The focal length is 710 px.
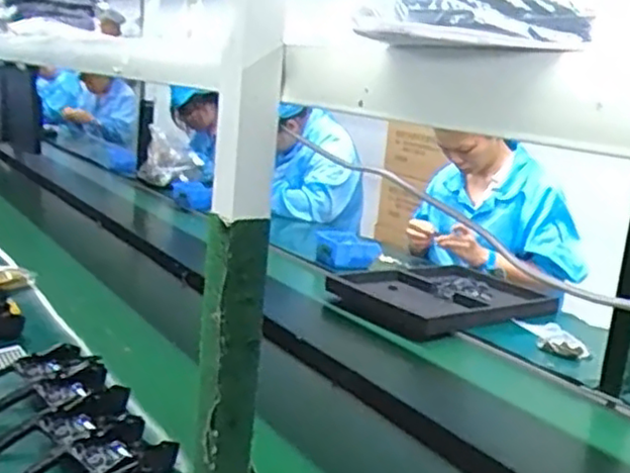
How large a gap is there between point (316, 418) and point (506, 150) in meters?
1.02

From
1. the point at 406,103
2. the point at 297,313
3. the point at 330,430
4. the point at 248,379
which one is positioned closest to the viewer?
the point at 406,103

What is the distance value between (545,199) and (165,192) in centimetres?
144.6

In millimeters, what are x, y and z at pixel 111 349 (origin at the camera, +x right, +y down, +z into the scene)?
(-323, 179, 1135)

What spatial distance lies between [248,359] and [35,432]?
318 mm

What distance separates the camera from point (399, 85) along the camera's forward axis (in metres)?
0.47

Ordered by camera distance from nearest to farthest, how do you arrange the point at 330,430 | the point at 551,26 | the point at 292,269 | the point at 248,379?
1. the point at 248,379
2. the point at 551,26
3. the point at 330,430
4. the point at 292,269

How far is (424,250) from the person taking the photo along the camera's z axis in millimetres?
1841

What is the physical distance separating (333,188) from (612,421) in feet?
4.30

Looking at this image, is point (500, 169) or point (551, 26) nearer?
point (551, 26)

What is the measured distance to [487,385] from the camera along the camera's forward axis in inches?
46.37

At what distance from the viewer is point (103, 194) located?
2.85 metres

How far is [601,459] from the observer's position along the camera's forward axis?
1.06 meters

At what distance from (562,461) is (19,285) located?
1005mm

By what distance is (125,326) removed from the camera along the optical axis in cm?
115.0

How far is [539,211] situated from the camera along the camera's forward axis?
169.4cm

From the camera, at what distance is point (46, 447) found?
0.79 m

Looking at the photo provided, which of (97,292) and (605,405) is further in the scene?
(97,292)

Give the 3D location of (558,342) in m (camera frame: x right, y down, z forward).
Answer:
(0.430, 0.186, 1.235)

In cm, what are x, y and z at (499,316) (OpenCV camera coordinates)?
(36.6, 15.9, 139.6)

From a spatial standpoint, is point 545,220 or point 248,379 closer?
point 248,379

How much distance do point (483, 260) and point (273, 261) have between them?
20.49 inches

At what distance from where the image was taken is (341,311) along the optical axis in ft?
4.69
